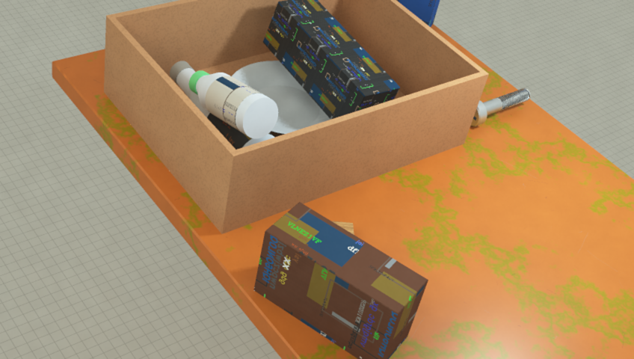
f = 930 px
Operator: Looking at this photo, is pixel (446,43) farther from the camera than the box at pixel (338,283)?
Robot: yes
Operator: Could you estimate how much farther pixel (84,207) is from the camera than the bolt at pixel (499,105)?
Robot: roughly 0.83 metres
Operator: Let me know the depth of the bottle at pixel (235,103).
Robot: roughly 1.09 metres
Operator: please estimate depth for pixel (119,276)
Robot: roughly 2.03 metres
Operator: Estimate the depth separation of pixel (96,42) relative to pixel (256,132).
Robot: roughly 1.58 metres
Operator: Which has more distance from the camera: pixel (8,159) or pixel (63,43)?
Robot: pixel (63,43)
